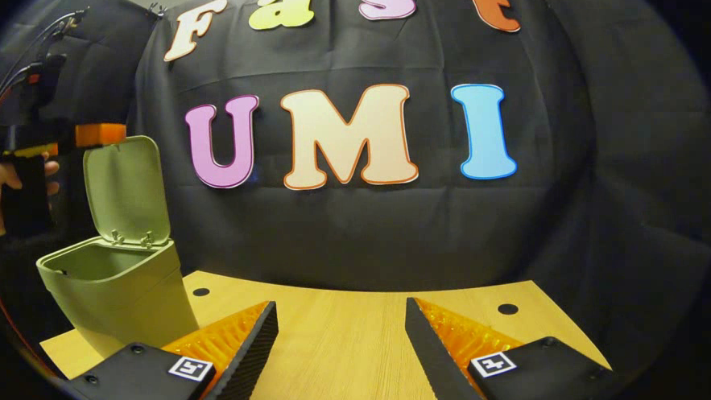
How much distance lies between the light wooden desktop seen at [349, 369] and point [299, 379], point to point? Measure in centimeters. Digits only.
9.2
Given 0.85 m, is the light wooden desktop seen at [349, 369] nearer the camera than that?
Yep.
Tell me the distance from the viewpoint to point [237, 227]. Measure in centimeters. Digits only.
75.3
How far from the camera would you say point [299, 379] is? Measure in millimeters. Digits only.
347
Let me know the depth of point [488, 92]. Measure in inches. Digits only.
24.7
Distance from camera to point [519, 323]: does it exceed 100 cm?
Nope.
